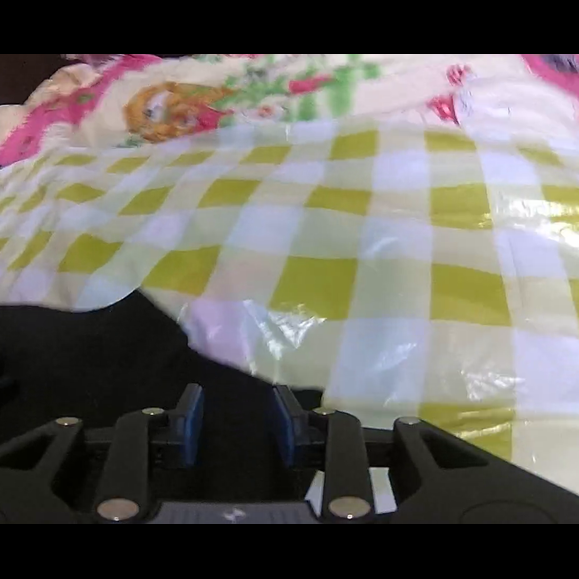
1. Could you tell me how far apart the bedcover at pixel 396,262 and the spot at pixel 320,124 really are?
Approximately 274 mm
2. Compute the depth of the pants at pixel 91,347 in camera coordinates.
Approximately 243 mm
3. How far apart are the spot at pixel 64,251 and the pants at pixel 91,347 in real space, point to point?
Approximately 154 mm
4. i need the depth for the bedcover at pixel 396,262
Approximately 270 mm
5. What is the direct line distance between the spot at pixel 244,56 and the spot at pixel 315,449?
Approximately 969 mm
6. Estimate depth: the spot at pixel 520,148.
Approximately 349 mm
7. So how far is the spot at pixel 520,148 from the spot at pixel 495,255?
Approximately 183 mm
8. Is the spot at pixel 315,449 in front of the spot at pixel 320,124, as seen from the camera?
Yep
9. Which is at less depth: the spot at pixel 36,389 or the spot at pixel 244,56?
The spot at pixel 36,389
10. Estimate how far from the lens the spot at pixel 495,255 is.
Approximately 259 mm
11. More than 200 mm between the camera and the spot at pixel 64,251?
Yep
